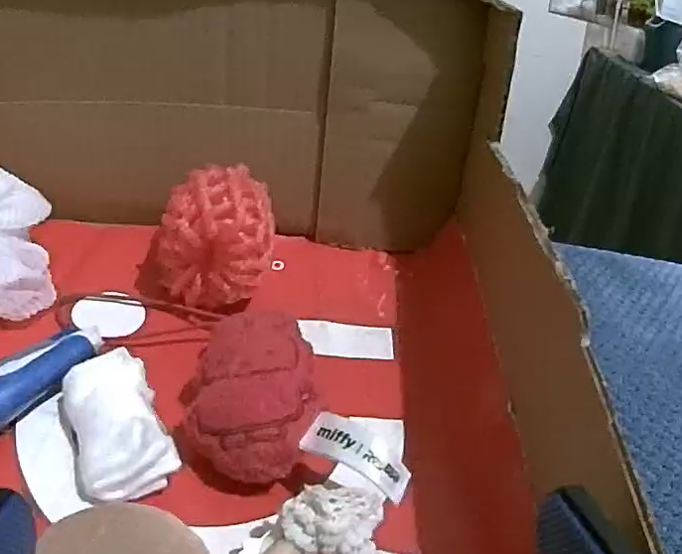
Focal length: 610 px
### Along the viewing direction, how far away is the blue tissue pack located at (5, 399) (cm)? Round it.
Approximately 17 centimeters.

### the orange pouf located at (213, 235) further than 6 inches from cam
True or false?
True

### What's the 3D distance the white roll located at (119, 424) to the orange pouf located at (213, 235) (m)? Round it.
Just about 0.08 meters.

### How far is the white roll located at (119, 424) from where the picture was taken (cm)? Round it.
17 centimeters, roughly.

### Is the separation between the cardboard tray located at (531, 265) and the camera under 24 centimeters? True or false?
True

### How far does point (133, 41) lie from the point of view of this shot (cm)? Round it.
I'd estimate 26 centimeters.

